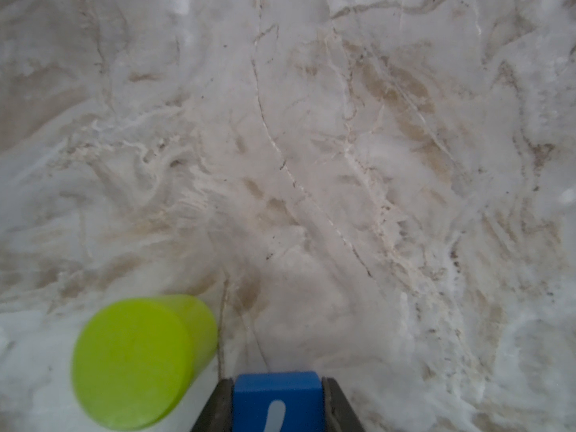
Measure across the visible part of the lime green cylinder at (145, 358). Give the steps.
Real size ~ 3.0 cm
Endpoints: (92, 317), (186, 390)
Size in pixels = sqrt((186 - 92)**2 + (390 - 317)**2) = 119 px
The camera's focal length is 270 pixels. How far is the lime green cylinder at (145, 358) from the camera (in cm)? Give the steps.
Depth = focal length * real size / size in pixels = 270 * 3.0 / 119 = 6.8 cm
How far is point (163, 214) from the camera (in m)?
0.11
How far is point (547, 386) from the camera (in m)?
0.11
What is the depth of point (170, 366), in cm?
6.7
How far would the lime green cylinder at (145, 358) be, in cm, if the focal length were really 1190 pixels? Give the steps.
Depth = focal length * real size / size in pixels = 1190 * 3.0 / 119 = 30.0 cm
